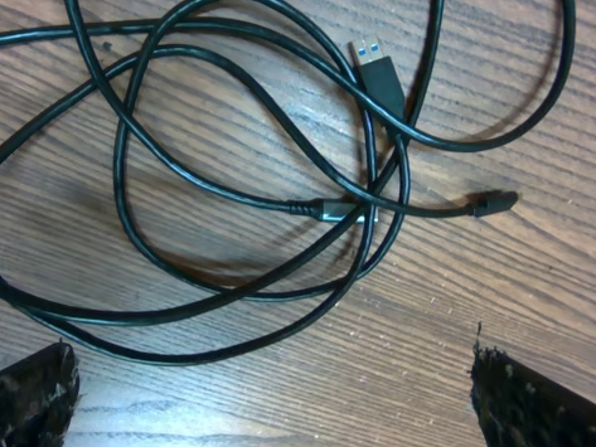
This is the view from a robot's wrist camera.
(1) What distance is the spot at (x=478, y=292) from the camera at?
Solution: roughly 9.0 inches
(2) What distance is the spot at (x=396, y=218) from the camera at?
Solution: roughly 8.0 inches
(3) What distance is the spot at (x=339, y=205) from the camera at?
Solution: roughly 7.8 inches
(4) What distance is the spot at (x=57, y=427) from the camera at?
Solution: roughly 3.3 inches
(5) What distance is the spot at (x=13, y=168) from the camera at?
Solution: roughly 6.8 inches
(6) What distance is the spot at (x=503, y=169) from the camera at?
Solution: roughly 8.5 inches
